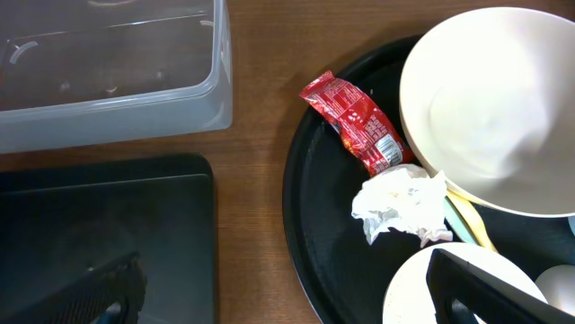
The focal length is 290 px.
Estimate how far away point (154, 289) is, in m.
0.269
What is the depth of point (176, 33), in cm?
36.4
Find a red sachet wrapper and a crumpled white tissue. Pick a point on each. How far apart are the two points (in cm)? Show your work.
Red sachet wrapper: at (357, 123), depth ≈ 27.7 cm
Crumpled white tissue: at (401, 206), depth ≈ 24.8 cm
Offset across the image ≈ 8.0 cm
Depth offset = 27.7 - 24.8 = 2.9 cm
Straight-line distance = √(offset across the image² + depth offset²) = √(8.0² + 2.9²) = 8.5 cm
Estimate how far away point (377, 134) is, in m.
0.274
